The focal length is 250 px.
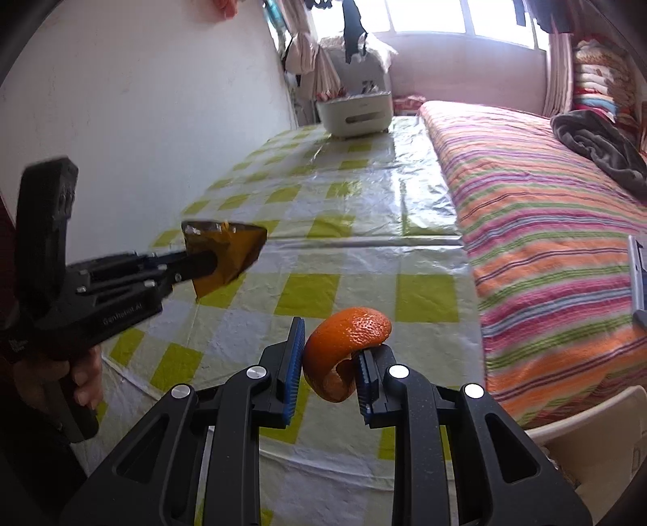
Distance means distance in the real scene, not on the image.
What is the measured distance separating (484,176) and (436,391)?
1.425ft

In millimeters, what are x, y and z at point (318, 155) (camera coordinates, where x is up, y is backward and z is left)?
(265, -566, 17)

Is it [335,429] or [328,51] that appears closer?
[335,429]

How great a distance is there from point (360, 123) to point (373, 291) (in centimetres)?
54.6

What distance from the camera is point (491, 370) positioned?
0.172 meters

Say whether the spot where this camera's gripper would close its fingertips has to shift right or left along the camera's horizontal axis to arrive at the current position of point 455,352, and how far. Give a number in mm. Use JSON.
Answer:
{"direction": "right", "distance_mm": 100}

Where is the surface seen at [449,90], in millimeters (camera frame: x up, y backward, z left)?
(1688, -1733, -1201)

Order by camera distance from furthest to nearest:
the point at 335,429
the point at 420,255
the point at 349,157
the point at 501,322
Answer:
the point at 349,157 > the point at 420,255 > the point at 501,322 > the point at 335,429

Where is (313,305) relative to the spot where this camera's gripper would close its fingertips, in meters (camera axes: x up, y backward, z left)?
(-0.002, -0.103, 0.012)

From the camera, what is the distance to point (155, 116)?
0.540 metres

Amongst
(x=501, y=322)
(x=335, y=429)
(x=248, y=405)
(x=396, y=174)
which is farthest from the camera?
(x=396, y=174)

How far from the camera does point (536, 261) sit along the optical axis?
0.657ft

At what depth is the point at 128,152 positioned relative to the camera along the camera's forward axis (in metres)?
0.488

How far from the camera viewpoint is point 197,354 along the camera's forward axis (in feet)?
0.698

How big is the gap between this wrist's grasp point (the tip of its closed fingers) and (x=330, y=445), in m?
0.085

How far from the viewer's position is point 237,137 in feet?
3.112

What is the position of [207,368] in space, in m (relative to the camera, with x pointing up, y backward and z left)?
(-0.096, -0.199, 0.109)

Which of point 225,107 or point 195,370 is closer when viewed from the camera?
point 195,370

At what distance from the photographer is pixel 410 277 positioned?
0.232 metres

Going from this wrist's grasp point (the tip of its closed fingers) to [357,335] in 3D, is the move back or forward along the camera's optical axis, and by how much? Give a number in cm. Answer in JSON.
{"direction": "back", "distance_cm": 3.7}

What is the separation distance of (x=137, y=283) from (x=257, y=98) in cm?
127.1

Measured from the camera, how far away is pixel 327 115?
0.595 meters

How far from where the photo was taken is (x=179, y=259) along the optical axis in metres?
0.160

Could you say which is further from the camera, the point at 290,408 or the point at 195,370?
the point at 195,370

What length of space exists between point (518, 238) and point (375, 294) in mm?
200

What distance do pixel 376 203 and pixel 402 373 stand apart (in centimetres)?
30.1

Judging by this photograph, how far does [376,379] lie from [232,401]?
0.149 ft
